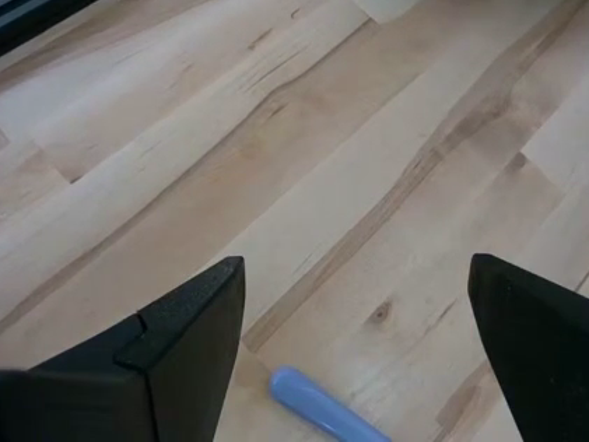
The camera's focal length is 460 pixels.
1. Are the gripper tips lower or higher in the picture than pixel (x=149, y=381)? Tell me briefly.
The gripper tips are higher in the picture.
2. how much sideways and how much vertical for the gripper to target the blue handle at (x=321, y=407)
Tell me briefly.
Translate 0.008 m to the left and 0.132 m down.
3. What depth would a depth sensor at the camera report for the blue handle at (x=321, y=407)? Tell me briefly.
That's 0.239 m.
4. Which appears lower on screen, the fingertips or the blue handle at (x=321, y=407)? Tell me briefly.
The blue handle at (x=321, y=407) is lower in the picture.
